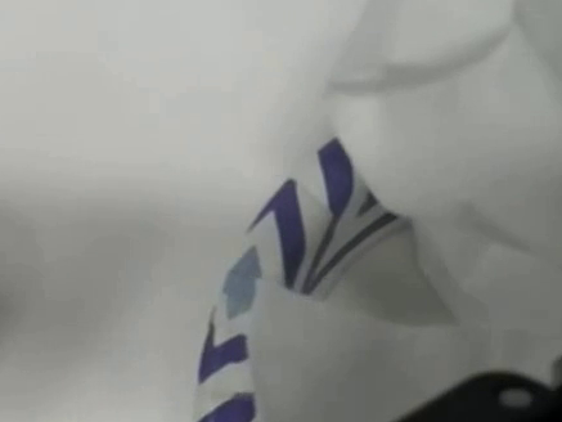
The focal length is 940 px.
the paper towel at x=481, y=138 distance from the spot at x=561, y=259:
24 mm
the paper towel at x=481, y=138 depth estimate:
155 mm
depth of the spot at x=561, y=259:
149 mm
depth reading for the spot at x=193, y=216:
229 mm
